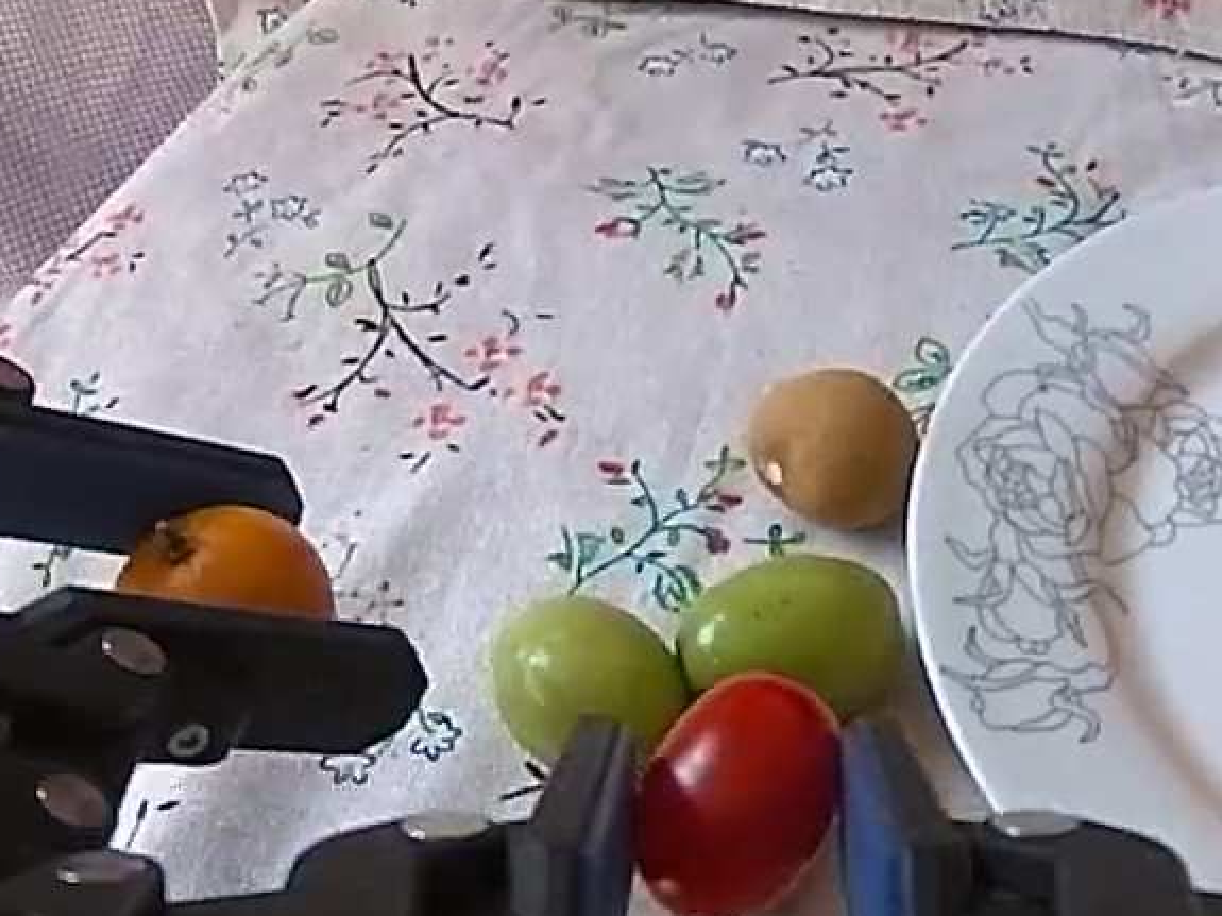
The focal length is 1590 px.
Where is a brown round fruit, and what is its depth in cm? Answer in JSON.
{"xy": [825, 436], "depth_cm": 27.1}
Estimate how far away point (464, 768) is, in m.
0.254
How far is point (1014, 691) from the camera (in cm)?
23.5
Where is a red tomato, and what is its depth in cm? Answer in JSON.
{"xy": [742, 791], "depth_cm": 13.7}
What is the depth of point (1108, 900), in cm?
8.8
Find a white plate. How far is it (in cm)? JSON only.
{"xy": [1167, 570], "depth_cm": 26.1}
